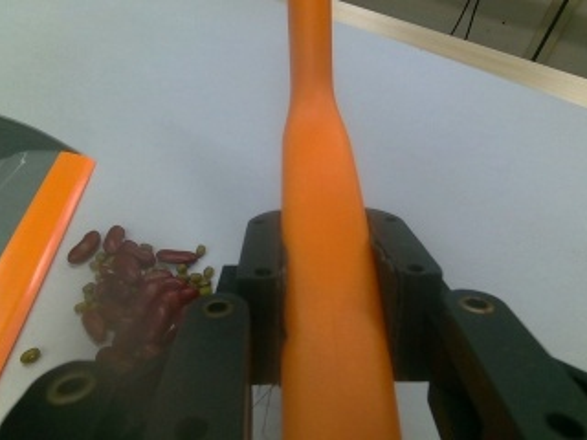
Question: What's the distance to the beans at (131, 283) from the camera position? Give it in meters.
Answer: around 0.157 meters

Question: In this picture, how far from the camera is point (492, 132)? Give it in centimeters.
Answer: around 25.4 centimeters

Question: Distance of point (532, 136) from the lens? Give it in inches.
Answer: around 10.0 inches

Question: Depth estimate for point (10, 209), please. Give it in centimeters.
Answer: around 18.0 centimeters

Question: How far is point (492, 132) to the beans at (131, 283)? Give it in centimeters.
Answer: around 22.8 centimeters

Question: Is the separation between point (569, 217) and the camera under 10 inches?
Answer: yes

